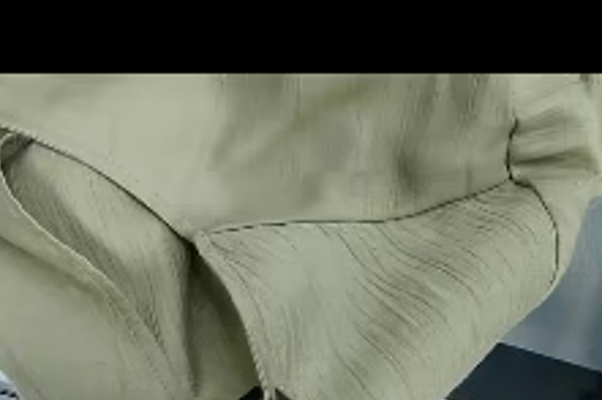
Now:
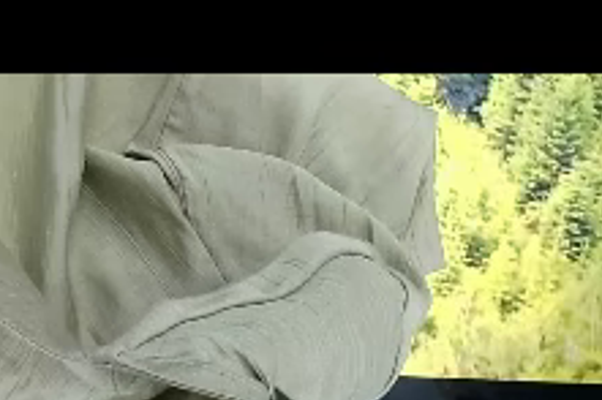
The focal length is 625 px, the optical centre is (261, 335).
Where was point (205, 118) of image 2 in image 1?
out of view
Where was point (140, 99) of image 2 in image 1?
out of view
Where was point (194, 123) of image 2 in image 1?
out of view
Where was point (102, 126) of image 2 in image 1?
out of view
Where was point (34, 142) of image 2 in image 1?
out of view
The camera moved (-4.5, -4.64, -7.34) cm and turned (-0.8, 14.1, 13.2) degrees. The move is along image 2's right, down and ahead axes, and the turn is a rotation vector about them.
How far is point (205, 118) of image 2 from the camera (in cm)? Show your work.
In image 1: out of view, so can't triangulate
Depth by eye ~ 34.1 cm
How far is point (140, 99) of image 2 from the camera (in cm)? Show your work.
In image 1: out of view, so can't triangulate
Depth by eye ~ 32.9 cm
